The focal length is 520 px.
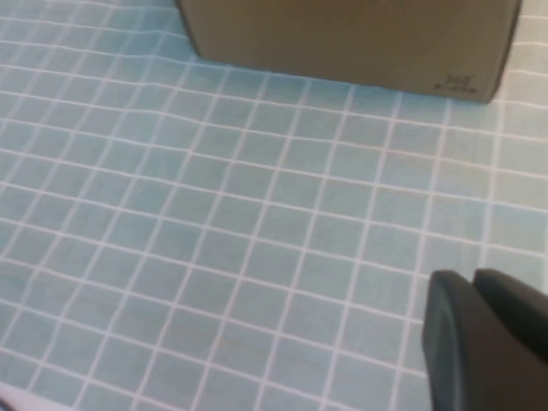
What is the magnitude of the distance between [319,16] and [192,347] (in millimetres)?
317

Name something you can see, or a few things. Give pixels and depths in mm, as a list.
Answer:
- box (342, 35): 493 mm

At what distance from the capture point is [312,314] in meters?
0.431

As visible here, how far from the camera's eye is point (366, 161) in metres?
0.498

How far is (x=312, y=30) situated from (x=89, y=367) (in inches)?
14.39

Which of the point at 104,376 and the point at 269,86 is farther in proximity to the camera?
the point at 269,86

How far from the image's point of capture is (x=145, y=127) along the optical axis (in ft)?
1.859

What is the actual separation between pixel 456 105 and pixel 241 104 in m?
0.219

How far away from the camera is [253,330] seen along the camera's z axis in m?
0.433

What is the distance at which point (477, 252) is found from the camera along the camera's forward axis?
434mm

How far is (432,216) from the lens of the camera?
458 millimetres

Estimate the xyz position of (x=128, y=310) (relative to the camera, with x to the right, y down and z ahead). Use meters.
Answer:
(-0.127, 0.083, 0.462)

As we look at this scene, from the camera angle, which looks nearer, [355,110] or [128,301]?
[128,301]

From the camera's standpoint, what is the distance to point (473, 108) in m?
0.508

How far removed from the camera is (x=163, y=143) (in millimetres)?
551

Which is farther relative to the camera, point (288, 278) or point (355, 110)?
point (355, 110)

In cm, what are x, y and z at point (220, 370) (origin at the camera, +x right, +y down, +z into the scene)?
(-4.2, 12.5, 42.1)

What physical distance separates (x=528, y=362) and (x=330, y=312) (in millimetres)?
345
